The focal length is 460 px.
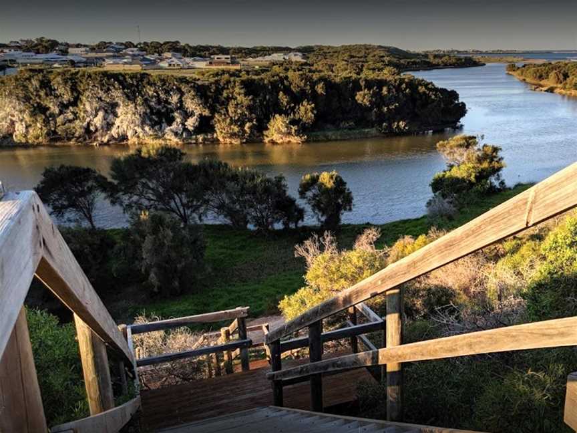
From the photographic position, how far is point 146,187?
26.5 metres

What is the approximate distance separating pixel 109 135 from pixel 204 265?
123 feet

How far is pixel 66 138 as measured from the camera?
50656 mm

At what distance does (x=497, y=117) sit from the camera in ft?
174

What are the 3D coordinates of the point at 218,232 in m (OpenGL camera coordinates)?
(-3.79, -0.85, -25.08)

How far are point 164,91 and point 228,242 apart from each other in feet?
113

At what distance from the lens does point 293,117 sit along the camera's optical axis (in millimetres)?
49094

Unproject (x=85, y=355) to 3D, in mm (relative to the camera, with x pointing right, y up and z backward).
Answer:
(-944, -643, -2145)

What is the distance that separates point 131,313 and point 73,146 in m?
38.6

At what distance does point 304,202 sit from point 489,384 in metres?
23.6

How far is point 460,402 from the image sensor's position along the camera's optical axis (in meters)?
2.86

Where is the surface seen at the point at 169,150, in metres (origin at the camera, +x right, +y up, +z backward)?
(-6.95, 3.87, -26.94)

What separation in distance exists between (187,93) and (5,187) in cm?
5333

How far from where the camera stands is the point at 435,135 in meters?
47.2

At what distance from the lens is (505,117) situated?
5197cm

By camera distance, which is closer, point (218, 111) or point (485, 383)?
point (485, 383)

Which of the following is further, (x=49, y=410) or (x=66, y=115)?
(x=66, y=115)

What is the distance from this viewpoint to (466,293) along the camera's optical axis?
8.73 meters

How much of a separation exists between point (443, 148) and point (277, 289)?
19.2 meters

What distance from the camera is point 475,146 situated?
29562mm

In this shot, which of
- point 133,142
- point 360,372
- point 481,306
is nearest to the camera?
point 360,372

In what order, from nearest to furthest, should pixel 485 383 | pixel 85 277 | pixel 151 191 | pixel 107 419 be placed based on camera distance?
1. pixel 85 277
2. pixel 107 419
3. pixel 485 383
4. pixel 151 191

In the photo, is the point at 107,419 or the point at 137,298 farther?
the point at 137,298
